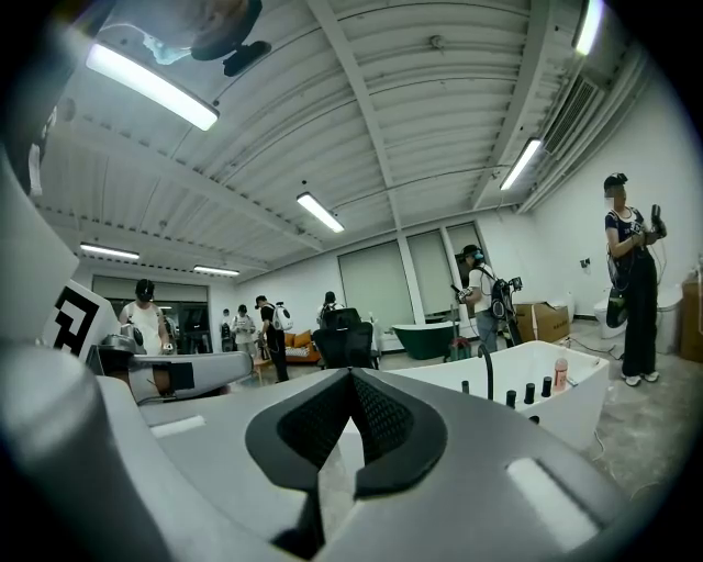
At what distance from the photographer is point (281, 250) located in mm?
3963

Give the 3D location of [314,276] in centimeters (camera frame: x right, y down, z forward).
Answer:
(-98.7, -18.7, 424.0)

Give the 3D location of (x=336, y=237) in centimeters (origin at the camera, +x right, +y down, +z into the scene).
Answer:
(-38.2, -109.3, 386.9)

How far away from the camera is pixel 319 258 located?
4283 millimetres

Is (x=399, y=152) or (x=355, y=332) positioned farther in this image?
(x=399, y=152)

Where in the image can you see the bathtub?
(550, 378)

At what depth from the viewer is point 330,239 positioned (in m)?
3.918

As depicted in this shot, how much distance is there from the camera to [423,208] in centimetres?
310.1

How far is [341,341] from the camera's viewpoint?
1.356 metres

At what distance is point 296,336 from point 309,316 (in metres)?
0.630

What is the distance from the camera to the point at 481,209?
2.903 metres

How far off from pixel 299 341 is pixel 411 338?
267.8 centimetres

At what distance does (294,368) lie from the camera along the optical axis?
3382 mm

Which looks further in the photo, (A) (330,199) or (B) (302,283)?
(B) (302,283)

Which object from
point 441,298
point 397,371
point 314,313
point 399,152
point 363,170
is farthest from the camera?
point 314,313

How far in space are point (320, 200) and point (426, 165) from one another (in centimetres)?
168.4

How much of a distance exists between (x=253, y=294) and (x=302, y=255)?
2314 mm

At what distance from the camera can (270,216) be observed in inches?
94.17
